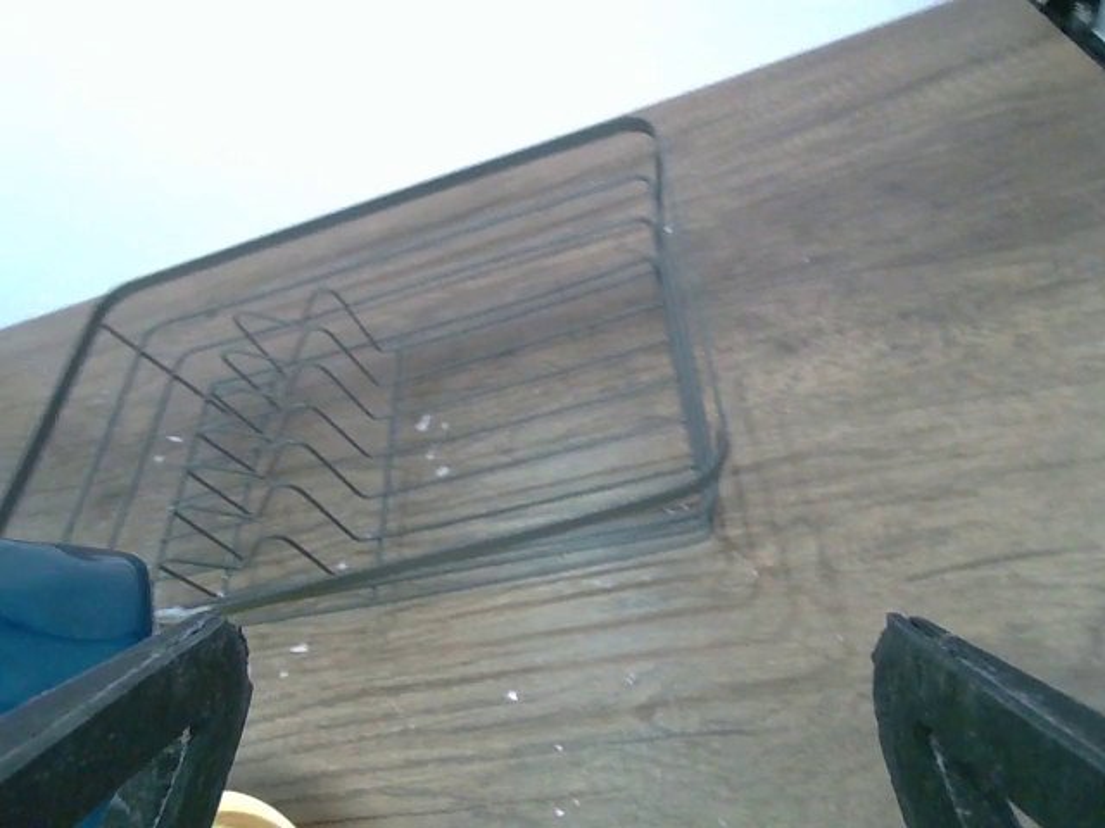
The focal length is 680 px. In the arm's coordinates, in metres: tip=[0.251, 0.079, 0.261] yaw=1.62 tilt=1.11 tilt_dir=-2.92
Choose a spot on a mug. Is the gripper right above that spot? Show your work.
Mug: pixel (59, 613)
Where the gripper would land: below the image
Offset right in the image ≈ -0.135 m
Offset up in the image ≈ 0.027 m
Image right, in the arm's axes = (cos(yaw), sin(yaw)) = (cos(1.62), sin(1.62)) = (-0.049, 0.999)
Image up, in the arm's axes = (-sin(yaw), cos(yaw)) = (-0.999, -0.049)
Move = offset right * image right + offset up * image up = -0.135 * (-0.049, 0.999) + 0.027 * (-0.999, -0.049) = (-0.020, -0.136) m
Target = tip + move = (0.251, 0.079) + (-0.020, -0.136) = (0.231, -0.057) m
Distance to move = sqrt((-0.020)^2 + (-0.136)^2) = 0.137 m
Lined up (within 0.02 m)? 0.137 >= 0.02, so no
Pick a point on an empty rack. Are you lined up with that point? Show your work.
Empty rack: pixel (432, 414)
Where the gripper would land: below the image
Offset right in the image ≈ -0.176 m
Offset up in the image ≈ 0.252 m
Image right, in the arm's axes = (cos(yaw), sin(yaw)) = (cos(1.62), sin(1.62)) = (-0.049, 0.999)
Image up, in the arm's axes = (-sin(yaw), cos(yaw)) = (-0.999, -0.049)
Move = offset right * image right + offset up * image up = -0.176 * (-0.049, 0.999) + 0.252 * (-0.999, -0.049) = (-0.243, -0.188) m
Target = tip + move = (0.251, 0.079) + (-0.243, -0.188) = (0.008, -0.109) m
Distance to move = sqrt((-0.243)^2 + (-0.188)^2) = 0.307 m
Lined up (within 0.02 m)? 0.307 >= 0.02, so no
